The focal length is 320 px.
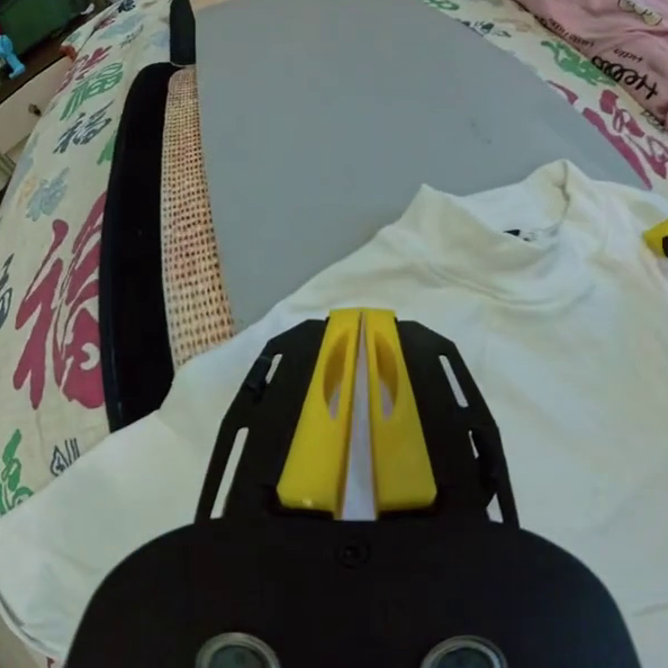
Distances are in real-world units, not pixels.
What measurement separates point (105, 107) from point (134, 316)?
418 mm

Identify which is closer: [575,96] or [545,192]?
[545,192]

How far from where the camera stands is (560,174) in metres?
0.200

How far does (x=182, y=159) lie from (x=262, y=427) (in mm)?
297

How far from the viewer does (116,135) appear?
26.3 cm

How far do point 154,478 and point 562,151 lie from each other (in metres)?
0.450

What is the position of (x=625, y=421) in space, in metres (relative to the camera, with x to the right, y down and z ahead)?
(0.201, 0.067, 0.157)

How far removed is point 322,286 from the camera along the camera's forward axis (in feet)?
0.643

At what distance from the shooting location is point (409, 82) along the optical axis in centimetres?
27.6

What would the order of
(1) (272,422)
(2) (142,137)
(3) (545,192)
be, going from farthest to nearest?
(2) (142,137) → (3) (545,192) → (1) (272,422)

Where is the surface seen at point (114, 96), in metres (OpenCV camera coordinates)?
(-0.367, -0.366, 0.343)

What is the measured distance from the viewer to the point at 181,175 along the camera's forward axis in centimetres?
25.3

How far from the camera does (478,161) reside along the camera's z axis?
0.767ft

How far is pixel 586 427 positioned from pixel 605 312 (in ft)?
0.286

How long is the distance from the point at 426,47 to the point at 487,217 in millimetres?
319

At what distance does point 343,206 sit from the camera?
8.96 inches

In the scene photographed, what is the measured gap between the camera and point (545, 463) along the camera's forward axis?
0.158 m

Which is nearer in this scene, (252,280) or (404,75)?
(252,280)

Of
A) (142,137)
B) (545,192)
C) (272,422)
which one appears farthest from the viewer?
(142,137)

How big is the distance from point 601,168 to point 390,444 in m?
0.364

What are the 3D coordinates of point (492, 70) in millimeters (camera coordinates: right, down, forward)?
(202, -342, 285)

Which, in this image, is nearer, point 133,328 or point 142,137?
point 133,328

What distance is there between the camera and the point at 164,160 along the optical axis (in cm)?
26.1
